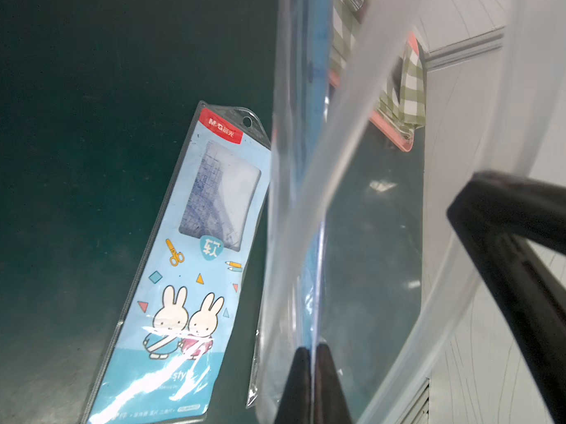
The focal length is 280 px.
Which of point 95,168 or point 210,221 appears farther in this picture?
point 210,221

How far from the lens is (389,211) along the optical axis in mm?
474

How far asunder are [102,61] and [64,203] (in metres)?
0.08

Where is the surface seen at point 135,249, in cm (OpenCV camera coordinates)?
(-9.7, 2.3, 19.6)

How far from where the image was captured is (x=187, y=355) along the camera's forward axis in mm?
213

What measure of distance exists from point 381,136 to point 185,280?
37.5 cm

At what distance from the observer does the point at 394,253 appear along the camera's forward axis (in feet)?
1.61

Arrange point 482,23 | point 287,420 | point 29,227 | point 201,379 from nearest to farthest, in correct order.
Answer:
point 287,420 < point 29,227 < point 201,379 < point 482,23

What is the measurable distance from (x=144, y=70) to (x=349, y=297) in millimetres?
333

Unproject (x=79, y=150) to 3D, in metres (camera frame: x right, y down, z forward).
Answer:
(-0.119, -0.034, 0.174)

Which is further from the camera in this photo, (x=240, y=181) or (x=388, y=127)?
(x=388, y=127)

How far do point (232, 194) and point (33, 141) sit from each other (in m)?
0.12

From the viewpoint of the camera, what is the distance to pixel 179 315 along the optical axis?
0.683 ft

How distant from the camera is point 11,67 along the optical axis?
0.509 ft

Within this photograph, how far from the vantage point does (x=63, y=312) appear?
17.1 cm

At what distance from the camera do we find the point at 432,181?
639mm

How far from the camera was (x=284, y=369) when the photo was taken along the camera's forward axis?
257 millimetres
